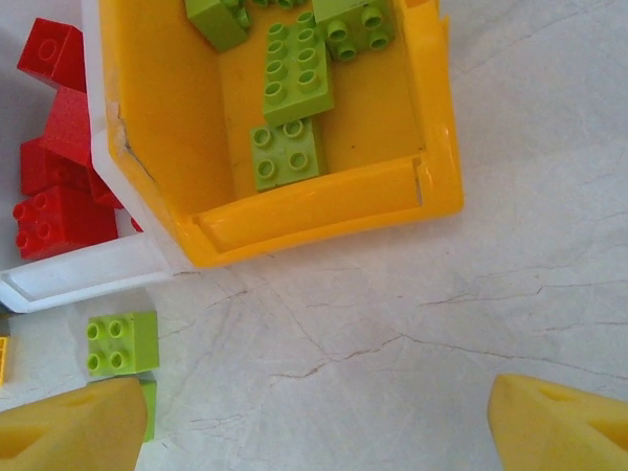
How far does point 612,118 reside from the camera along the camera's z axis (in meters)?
0.171

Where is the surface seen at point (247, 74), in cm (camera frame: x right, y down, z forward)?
(-3.7, -8.9, 22.9)

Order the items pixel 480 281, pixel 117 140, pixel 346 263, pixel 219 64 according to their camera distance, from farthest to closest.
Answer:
pixel 219 64 → pixel 346 263 → pixel 480 281 → pixel 117 140

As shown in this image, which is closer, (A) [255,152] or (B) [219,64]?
(A) [255,152]

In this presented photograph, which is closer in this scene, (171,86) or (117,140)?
(117,140)

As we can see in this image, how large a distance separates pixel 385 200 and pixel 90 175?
168 mm

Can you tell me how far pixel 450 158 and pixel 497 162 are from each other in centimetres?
5.4

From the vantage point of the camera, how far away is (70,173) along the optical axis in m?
0.238

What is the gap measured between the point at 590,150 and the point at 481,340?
0.092 m

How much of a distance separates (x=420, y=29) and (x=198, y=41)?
0.462ft

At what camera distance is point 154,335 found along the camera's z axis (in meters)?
0.227

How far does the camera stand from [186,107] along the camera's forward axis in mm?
192

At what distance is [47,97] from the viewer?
0.266m

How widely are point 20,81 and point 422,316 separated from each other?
0.890ft

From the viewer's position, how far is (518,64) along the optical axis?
0.611 feet

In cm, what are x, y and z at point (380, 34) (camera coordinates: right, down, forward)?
(3.1, -9.4, 19.3)

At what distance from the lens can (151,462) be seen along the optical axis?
220 mm

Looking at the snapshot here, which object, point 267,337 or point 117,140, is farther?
point 267,337

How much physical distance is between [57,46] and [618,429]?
287mm

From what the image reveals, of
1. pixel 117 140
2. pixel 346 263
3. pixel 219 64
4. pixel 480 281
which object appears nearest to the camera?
pixel 117 140

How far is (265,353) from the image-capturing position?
207 mm

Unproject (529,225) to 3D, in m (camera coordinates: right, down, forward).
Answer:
(0.092, -0.004, 0.175)

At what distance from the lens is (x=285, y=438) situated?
0.647ft
